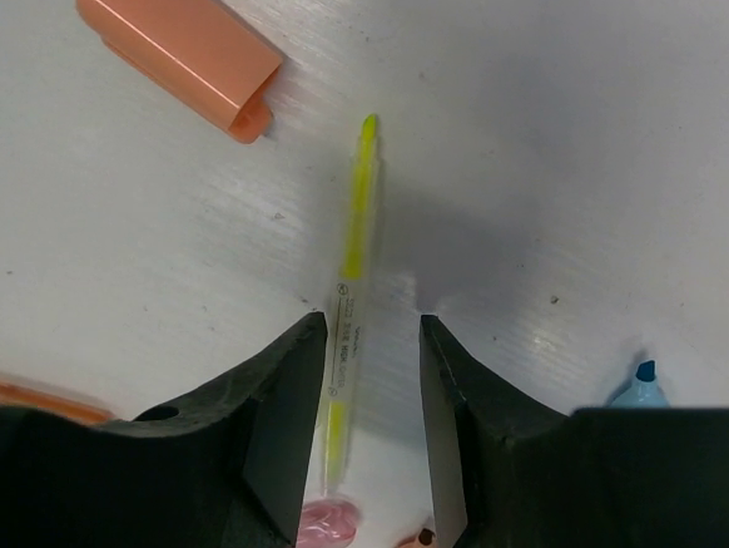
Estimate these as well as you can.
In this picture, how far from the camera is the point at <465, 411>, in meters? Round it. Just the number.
0.08
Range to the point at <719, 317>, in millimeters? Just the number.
150
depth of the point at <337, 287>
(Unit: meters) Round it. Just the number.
0.15
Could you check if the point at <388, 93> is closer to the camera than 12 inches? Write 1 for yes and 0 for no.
1
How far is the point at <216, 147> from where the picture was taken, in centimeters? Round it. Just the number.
13
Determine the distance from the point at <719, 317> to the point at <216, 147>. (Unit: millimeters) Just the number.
161
